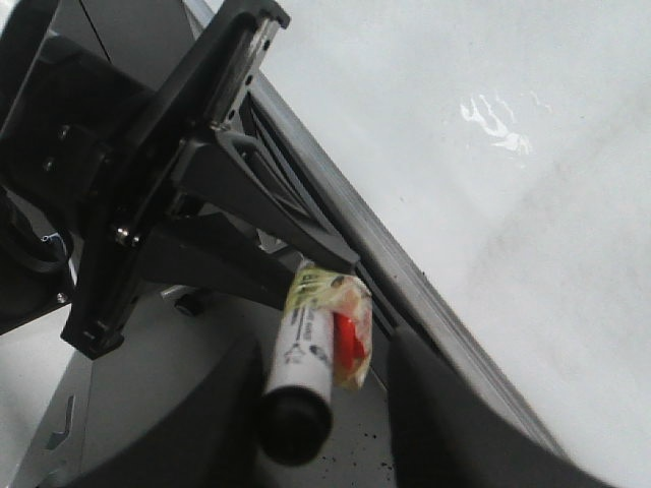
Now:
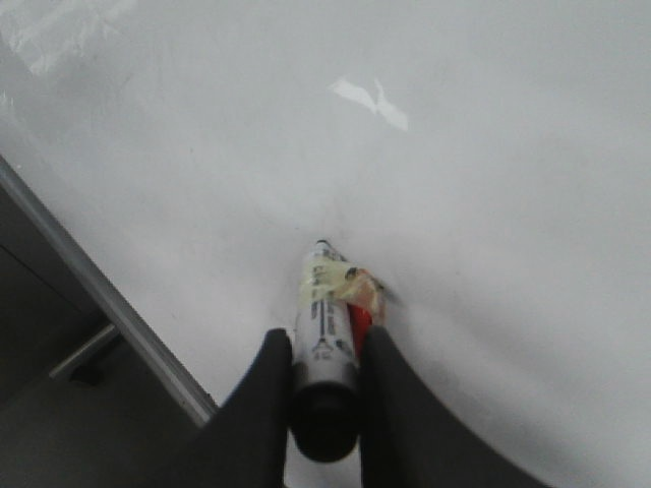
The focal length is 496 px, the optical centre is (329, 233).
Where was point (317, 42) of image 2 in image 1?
out of view
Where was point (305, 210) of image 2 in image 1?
[596, 100]
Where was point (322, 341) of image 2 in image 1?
moved
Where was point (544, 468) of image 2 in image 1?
out of view
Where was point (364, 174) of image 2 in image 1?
out of view
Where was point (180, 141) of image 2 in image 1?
[457, 35]
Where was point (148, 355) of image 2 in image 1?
[364, 231]
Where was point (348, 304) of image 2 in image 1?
moved
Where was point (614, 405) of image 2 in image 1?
out of view
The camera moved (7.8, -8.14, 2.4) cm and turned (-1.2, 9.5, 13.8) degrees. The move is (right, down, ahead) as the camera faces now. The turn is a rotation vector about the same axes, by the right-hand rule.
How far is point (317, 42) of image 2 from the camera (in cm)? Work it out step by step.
Same point in image 1: out of view, so can't triangulate
Depth by eye ≈ 21.6 cm
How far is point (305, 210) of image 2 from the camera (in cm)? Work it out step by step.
Same point in image 1: (596, 100)
Lens distortion: small
Without the rotation = (596, 100) rotated by (1.2, -9.5, -13.8) degrees = (463, 51)
Shift in y = 51 - 210 = -159 px
Pixels from centre = 51 - 233 = -182 px
Depth = (focal length * move down - pixels from centre * move ahead) / shift = (496 * (-8.14) - (-182) * 2.4) / (-159) = (-4037.44 - (-436.8)) / (-159) = -3600.64 / (-159) = 22.6 cm
